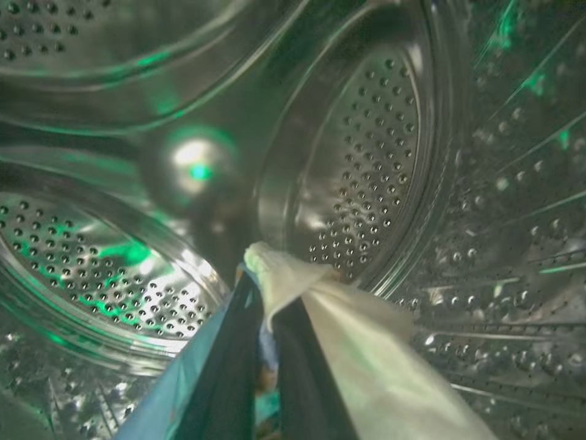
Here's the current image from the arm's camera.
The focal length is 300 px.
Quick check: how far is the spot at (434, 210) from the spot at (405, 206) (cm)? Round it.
About 3 cm

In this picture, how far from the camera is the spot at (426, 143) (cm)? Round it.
About 28 cm

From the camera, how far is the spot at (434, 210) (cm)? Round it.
About 30 cm

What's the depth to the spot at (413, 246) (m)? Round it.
About 0.32 m

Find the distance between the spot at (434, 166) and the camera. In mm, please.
About 289 mm

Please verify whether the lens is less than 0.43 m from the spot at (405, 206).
Yes

